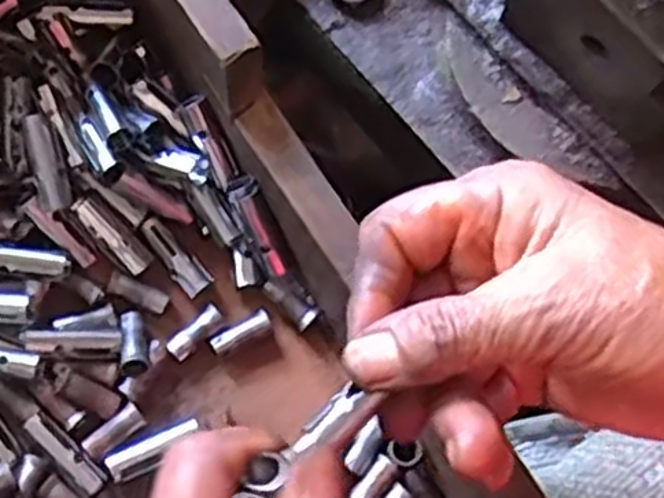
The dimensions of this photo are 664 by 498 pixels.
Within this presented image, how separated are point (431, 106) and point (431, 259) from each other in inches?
4.11

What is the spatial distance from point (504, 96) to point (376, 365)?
0.472 feet

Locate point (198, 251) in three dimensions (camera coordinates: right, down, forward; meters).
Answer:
(-0.055, 0.001, 0.364)

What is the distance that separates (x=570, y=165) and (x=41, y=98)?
0.205m

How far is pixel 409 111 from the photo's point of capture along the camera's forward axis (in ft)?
1.188

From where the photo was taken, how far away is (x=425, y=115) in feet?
1.185

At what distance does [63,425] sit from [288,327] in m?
0.097

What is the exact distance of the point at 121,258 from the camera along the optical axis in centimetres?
35.2

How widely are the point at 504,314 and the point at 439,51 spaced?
15.1cm

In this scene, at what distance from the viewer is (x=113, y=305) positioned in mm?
351

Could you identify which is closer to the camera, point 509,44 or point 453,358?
point 453,358

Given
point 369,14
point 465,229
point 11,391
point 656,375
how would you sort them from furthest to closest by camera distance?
1. point 369,14
2. point 11,391
3. point 465,229
4. point 656,375

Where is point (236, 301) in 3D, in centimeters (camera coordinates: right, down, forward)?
(-3.9, 2.1, 36.7)

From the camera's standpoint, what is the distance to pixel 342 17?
0.366m

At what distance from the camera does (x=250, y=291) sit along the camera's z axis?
1.200 ft

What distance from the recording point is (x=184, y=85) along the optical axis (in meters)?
0.357

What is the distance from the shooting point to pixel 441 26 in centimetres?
36.3

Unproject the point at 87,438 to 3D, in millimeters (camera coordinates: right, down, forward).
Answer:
(-93, 72, 336)

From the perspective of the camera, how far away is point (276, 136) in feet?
1.085

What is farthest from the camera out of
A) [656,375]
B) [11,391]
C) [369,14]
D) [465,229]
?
[369,14]

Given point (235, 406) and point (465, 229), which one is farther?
point (235, 406)

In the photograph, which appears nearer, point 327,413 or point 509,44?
point 327,413
